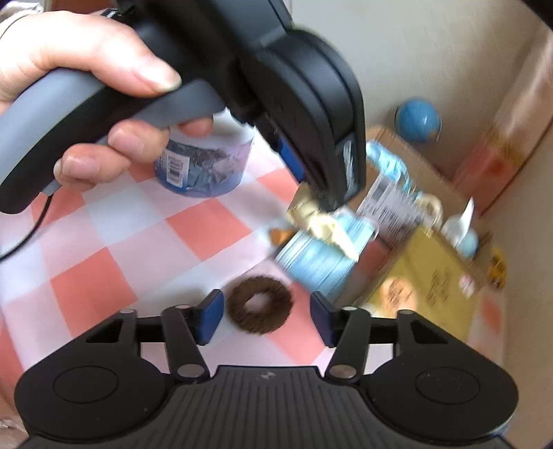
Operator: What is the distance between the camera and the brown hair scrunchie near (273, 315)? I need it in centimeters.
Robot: 18.3 centimeters
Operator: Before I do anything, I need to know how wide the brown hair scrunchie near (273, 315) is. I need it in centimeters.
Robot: 4.5 centimeters
